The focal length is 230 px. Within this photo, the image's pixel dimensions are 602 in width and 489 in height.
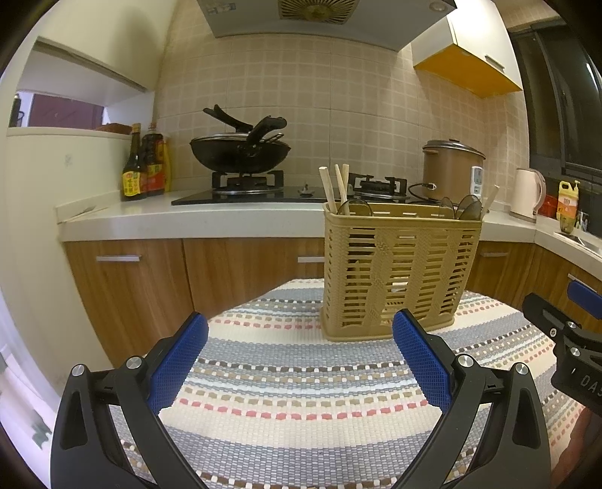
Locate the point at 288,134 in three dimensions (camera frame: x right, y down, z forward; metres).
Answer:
(-0.051, -0.476, 0.869)

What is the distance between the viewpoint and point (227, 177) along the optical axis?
2.201 feet

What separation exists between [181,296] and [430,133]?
3.966ft

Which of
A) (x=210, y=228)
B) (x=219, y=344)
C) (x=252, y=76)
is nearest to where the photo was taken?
(x=219, y=344)

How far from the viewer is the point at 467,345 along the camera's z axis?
208 millimetres

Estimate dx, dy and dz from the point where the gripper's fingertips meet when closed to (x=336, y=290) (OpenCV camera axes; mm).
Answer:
(36, 5, 94)

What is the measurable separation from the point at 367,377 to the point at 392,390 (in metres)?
0.03

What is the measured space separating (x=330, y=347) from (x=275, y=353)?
59mm

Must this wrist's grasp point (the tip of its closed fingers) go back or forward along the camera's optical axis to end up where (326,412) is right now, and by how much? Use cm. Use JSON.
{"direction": "forward", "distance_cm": 2.8}

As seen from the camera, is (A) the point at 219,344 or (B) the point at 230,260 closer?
(A) the point at 219,344

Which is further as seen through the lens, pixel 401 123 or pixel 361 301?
pixel 401 123

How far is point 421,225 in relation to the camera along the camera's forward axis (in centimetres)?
19.4

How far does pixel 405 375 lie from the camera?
18.8cm

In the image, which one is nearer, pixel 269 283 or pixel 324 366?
pixel 324 366

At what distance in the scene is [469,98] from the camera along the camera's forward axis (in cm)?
83.2

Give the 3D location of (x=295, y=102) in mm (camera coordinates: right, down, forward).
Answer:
(-19, -612, 826)

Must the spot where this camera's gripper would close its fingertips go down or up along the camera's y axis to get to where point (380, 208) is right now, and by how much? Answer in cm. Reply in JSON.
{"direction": "up", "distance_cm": 8.3}

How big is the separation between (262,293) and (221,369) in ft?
0.84

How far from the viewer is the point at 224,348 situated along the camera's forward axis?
231mm

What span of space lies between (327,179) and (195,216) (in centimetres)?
28.2

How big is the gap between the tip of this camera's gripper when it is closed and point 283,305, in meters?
0.19

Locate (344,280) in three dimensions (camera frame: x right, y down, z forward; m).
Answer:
(0.043, 0.030, 0.219)

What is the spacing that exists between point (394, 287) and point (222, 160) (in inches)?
20.61

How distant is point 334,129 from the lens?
0.88 meters

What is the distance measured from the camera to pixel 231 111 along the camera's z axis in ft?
2.66

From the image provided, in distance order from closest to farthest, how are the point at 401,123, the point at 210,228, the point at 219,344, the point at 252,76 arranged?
the point at 219,344
the point at 210,228
the point at 252,76
the point at 401,123

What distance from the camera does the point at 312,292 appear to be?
0.35 meters
